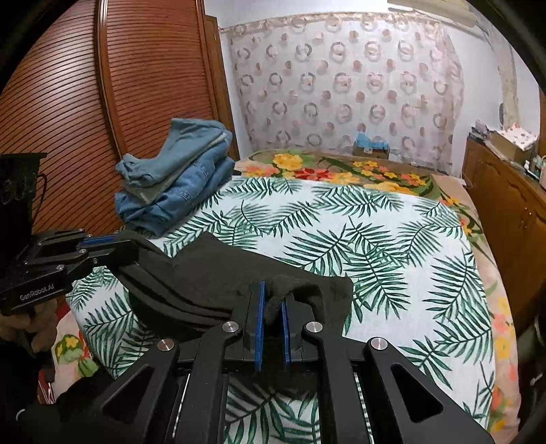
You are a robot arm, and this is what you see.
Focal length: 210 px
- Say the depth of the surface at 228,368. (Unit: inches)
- Estimated at 2.7 inches.
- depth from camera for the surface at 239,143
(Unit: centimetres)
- About 221.9 centimetres.
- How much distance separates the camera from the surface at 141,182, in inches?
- Its depth is about 13.4 inches.
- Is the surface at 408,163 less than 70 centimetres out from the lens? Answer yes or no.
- No.
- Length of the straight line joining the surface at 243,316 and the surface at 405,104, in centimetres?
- Best guess: 210.5 centimetres.
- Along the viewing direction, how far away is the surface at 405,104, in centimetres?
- Somewhere near 134.8 centimetres.
